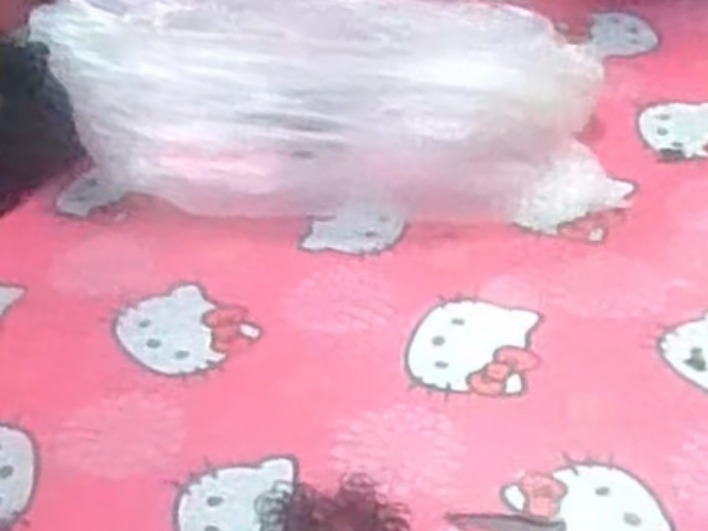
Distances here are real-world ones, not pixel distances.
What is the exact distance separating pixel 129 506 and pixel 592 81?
0.44m

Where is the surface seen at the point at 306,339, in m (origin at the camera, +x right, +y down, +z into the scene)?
(-0.028, 0.044, 0.720)

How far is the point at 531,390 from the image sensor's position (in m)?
0.66

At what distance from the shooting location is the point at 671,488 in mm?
600

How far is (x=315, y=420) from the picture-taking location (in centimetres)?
66.0

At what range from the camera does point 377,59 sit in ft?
2.66

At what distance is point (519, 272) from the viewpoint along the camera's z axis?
75.0cm

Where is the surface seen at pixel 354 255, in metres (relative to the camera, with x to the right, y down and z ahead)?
(0.001, -0.007, 0.788)

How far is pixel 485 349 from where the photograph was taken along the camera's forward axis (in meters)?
0.70

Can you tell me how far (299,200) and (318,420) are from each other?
0.684ft

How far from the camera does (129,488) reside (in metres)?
0.64

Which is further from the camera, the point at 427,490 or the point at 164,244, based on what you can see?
the point at 164,244

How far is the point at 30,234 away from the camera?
33.16 inches

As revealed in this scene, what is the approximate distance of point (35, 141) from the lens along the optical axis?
0.86 m

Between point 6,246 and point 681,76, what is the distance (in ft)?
1.70

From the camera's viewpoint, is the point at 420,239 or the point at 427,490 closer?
the point at 427,490

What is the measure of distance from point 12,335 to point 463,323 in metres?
0.28

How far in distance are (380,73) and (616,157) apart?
0.587ft

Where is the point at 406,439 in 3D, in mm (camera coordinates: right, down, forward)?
(28, 92, 643)

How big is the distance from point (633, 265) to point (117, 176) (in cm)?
36.8
